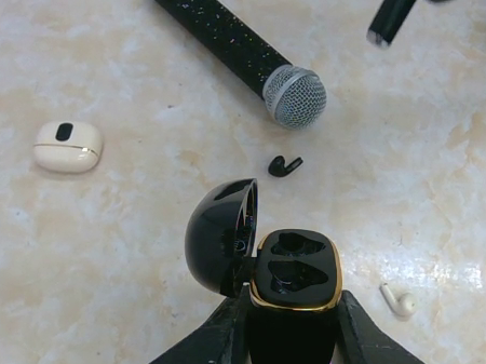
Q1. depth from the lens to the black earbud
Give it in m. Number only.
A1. 0.394

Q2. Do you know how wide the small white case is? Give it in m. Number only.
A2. 0.054

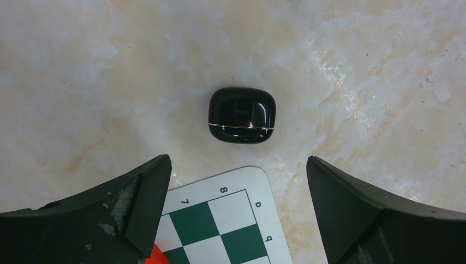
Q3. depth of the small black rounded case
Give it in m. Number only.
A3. 0.181

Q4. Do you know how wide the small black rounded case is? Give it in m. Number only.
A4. 0.052

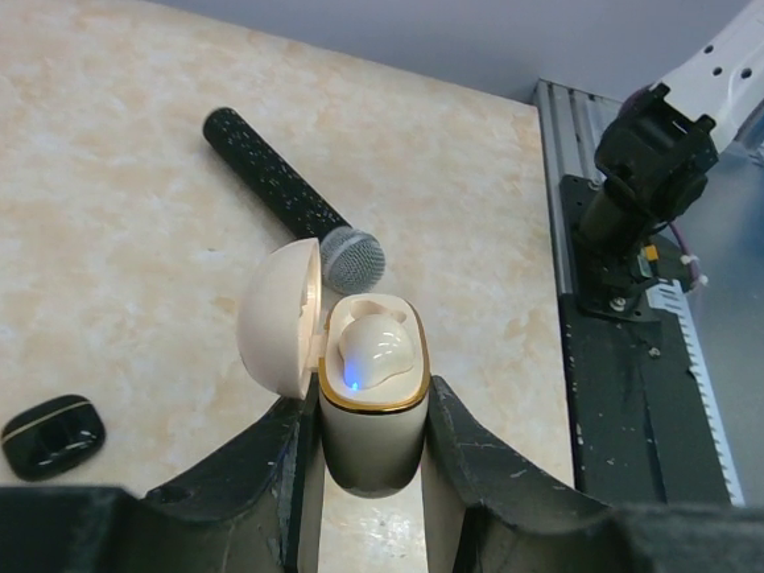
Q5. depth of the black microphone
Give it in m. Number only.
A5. 0.434

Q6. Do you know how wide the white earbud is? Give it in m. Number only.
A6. 0.014

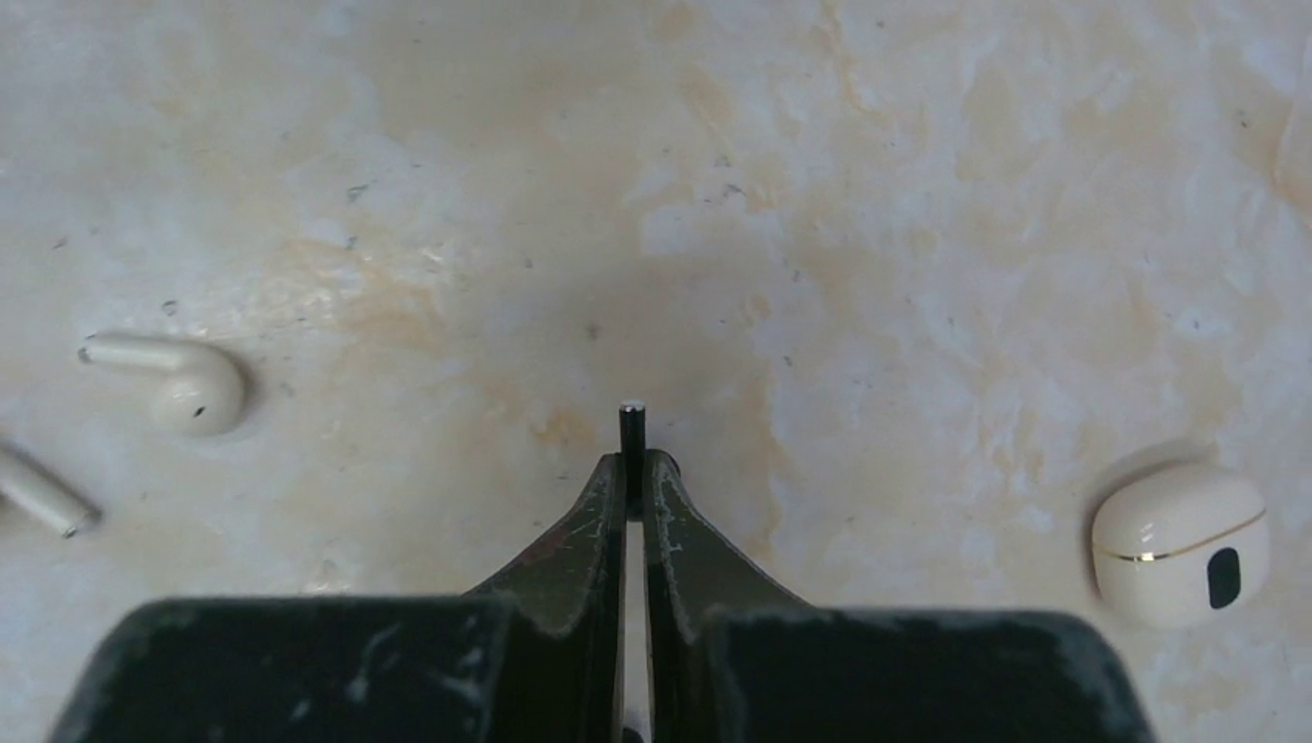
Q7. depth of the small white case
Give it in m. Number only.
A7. 0.188

